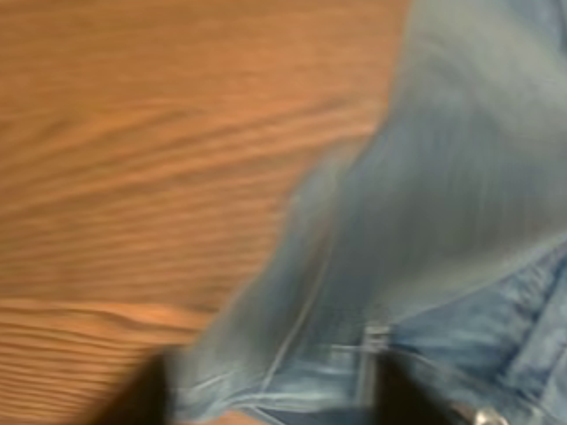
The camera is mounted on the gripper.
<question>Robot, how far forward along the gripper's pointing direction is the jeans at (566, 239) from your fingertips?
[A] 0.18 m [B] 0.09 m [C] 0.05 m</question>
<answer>A</answer>
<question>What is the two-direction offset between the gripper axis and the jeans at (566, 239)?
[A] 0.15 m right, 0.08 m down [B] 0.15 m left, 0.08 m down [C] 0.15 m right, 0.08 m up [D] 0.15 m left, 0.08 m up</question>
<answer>A</answer>
